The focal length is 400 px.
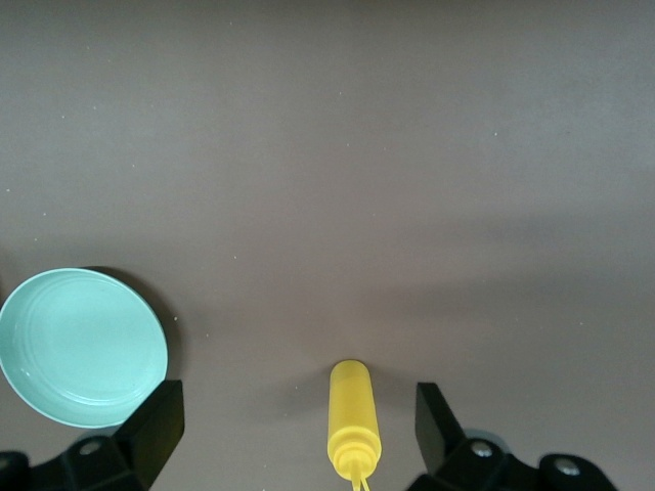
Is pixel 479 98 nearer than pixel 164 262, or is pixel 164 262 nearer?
pixel 479 98

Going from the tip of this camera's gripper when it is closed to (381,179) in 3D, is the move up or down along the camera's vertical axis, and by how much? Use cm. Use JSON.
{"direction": "up", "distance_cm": 13.4}

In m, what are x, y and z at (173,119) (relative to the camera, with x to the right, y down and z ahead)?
(-0.171, -0.140, 0.430)

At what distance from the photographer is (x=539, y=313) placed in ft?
1.51

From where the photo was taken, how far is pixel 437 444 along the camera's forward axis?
119 mm

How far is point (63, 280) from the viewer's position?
0.46 meters

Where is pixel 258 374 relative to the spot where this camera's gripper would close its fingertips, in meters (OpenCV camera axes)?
(-0.077, 0.097, 0.321)

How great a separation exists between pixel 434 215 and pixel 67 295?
43.7cm

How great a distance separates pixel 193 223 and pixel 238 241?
0.06 m

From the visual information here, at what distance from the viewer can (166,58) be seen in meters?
0.42

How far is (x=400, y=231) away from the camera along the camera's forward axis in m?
0.45

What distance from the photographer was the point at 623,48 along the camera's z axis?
0.41m

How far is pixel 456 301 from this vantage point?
1.512 ft

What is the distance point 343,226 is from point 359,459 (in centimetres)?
23.4

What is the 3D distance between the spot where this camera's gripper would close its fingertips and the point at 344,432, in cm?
21.3

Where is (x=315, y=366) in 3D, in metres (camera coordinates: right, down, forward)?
(-0.017, 0.145, 0.481)

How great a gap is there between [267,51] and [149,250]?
258 mm

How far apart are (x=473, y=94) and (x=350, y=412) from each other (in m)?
0.35

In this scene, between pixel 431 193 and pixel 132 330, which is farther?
pixel 132 330

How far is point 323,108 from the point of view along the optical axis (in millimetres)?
425

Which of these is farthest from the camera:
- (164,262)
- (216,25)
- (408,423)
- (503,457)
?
(408,423)

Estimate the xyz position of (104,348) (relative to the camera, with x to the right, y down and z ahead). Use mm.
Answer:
(-273, 123, 477)

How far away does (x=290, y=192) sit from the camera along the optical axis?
0.44 m

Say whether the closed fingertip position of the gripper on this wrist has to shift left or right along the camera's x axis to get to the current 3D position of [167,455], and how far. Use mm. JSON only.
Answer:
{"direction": "left", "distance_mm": 44}

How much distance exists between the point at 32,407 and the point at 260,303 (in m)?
0.33

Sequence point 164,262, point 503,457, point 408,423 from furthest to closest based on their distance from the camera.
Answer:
point 408,423
point 164,262
point 503,457
